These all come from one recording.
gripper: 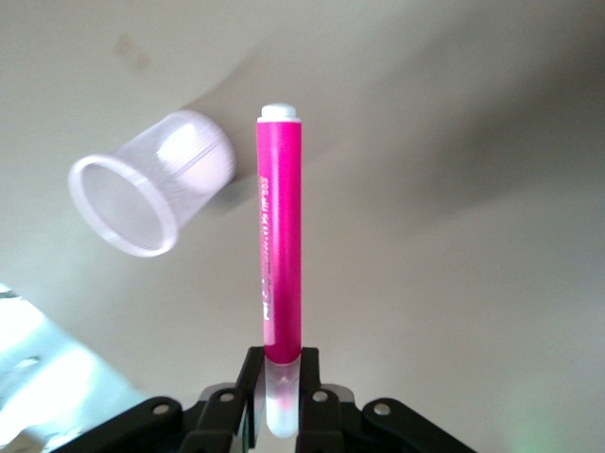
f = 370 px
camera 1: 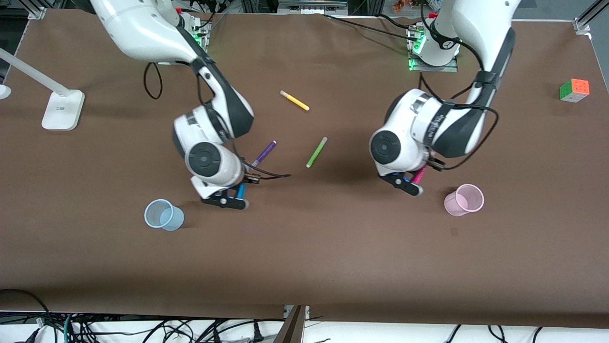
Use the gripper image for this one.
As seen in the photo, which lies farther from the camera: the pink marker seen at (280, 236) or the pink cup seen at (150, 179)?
The pink cup is deeper.
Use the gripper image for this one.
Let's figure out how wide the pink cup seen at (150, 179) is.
I'd put it at 7.4 cm.
